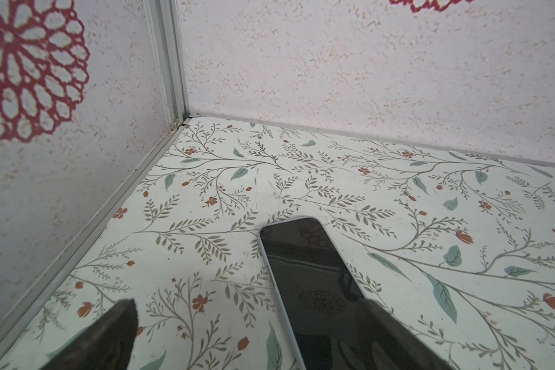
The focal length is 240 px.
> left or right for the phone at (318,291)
Right.
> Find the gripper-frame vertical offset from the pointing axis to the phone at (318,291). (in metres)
0.082 m down.
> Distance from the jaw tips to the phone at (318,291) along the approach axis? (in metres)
0.075 m.
